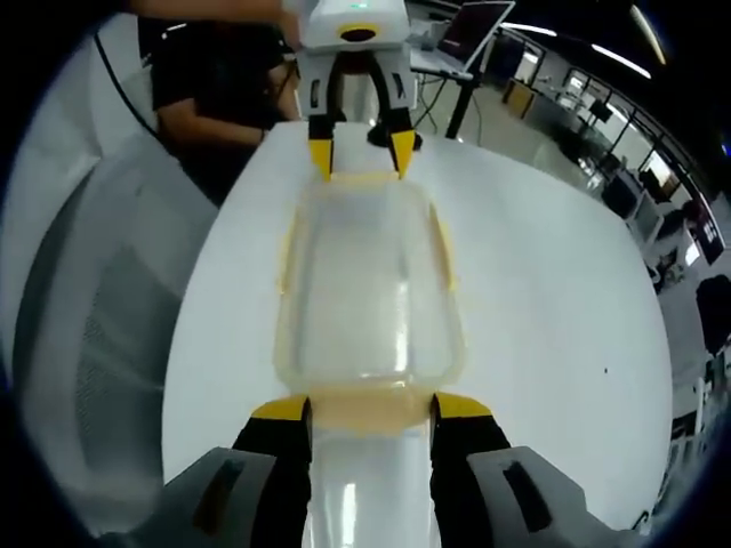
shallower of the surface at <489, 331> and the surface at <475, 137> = the surface at <489, 331>
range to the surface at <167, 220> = 8 inches
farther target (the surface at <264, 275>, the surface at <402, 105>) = the surface at <264, 275>
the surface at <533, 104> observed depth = 103 inches
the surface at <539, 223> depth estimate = 14 inches
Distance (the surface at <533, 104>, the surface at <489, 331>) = 189 inches
